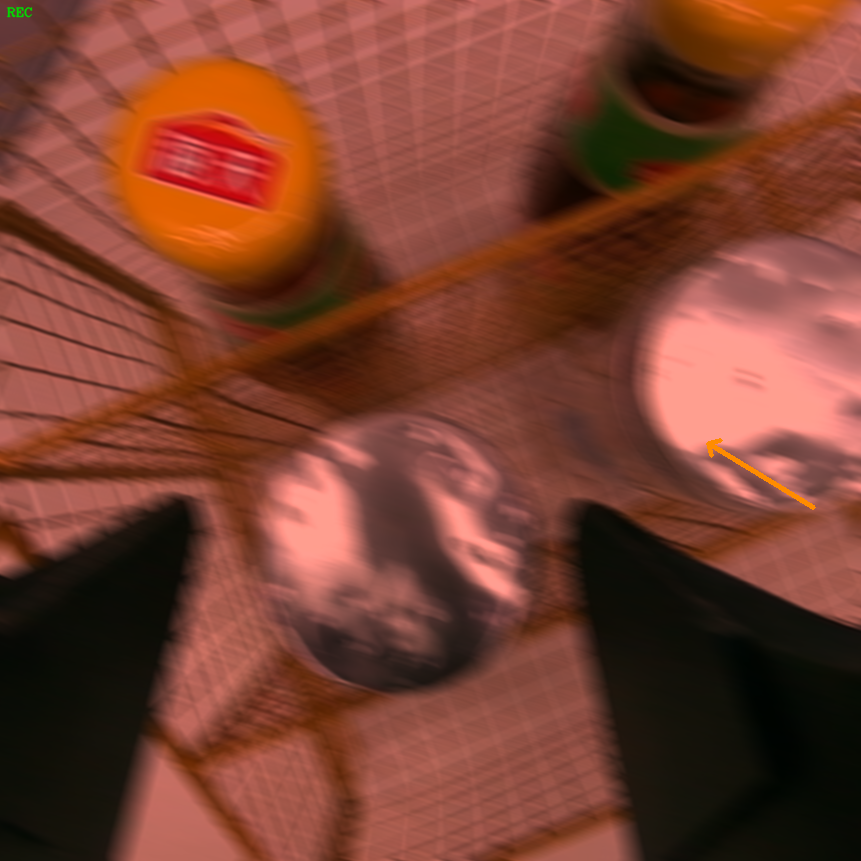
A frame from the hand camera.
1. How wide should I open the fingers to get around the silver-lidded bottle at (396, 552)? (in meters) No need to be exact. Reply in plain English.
It's about 0.06 metres across.
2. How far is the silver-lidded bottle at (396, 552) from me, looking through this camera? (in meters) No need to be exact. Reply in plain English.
I'd say 0.14 metres.
